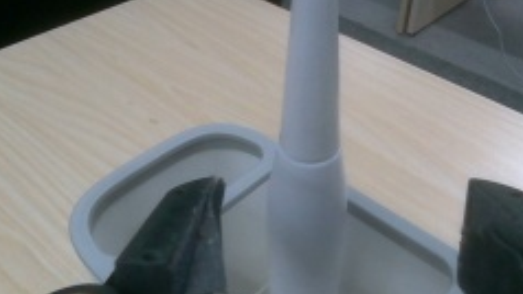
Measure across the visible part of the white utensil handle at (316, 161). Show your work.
Actual span ≈ 1.7 cm
Edge pixels: (275, 161), (341, 161)
Span in the image = 341 − 275 = 66 px
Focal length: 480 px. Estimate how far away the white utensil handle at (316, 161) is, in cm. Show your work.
Depth = focal length × actual span / span in the image = 480 × 1.7 / 66 = 12.4 cm
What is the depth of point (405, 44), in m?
1.892
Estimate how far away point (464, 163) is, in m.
0.345
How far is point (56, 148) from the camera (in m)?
0.344
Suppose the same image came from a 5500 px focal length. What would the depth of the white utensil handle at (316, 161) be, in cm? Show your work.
Depth = focal length × actual span / span in the image = 5500 × 1.7 / 66 = 141.7 cm
